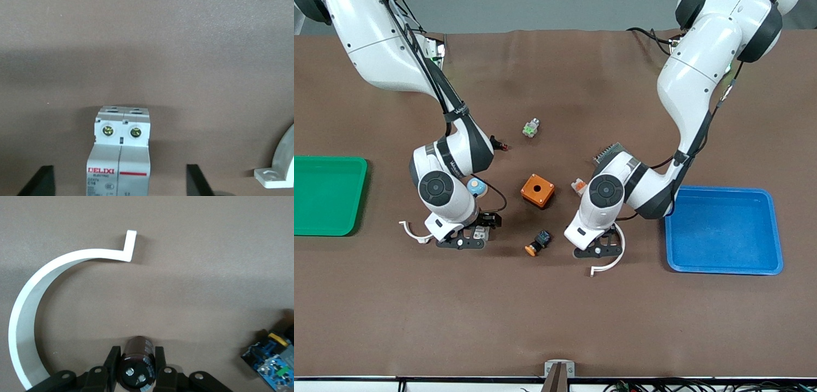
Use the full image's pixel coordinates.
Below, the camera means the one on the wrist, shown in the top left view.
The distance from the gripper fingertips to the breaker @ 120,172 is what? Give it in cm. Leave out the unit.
3.2

